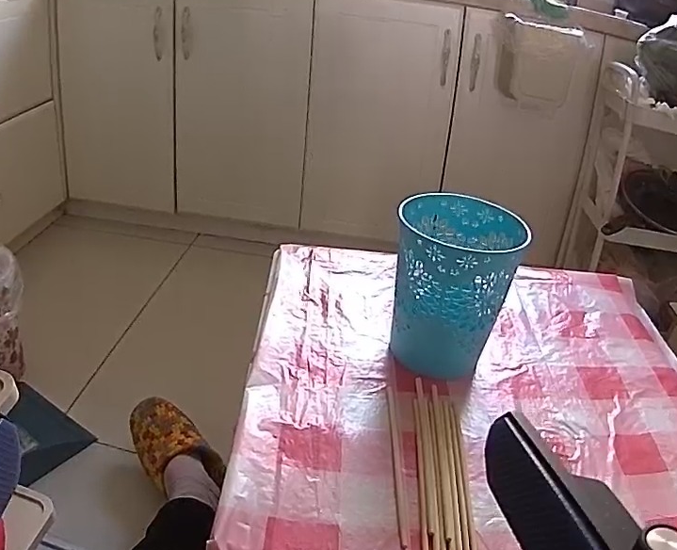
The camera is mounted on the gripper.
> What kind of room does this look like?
A home kitchen
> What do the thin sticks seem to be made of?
Wood or bamboo
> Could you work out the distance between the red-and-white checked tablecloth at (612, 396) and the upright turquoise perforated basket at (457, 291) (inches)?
9.4 inches
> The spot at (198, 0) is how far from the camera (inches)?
52.9 inches
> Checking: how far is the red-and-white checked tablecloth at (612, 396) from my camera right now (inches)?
23.3 inches
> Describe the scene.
A table with a checked cover holds an upright openwork container and a row of thin sticks. Behind it are pale cabinets and a shelf rack on a tiled floor. A person's foot in a patterned slipper is visible beside the table, and part of a dark gripper shows at the lower right.
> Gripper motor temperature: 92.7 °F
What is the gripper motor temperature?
92.7 °F
